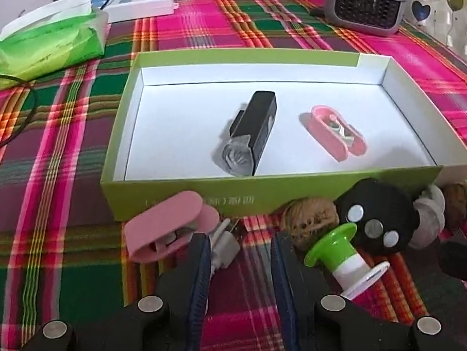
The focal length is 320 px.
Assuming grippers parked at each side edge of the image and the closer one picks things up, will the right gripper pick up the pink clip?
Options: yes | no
no
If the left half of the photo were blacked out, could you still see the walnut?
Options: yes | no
yes
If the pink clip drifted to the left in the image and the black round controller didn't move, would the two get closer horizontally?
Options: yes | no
no
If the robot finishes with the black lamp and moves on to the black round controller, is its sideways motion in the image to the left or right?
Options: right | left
right
